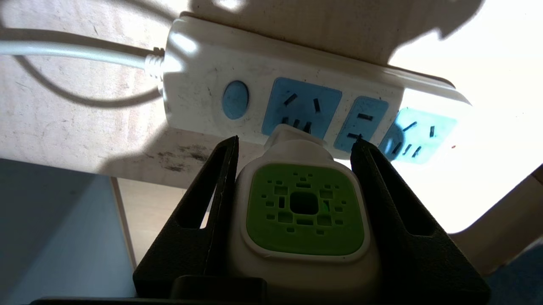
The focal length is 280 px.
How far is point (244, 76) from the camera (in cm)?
13.9
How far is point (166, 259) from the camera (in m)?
0.071
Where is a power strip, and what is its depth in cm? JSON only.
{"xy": [203, 72], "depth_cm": 13.8}
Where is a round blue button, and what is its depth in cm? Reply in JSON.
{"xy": [235, 99], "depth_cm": 14.4}
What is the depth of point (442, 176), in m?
0.203
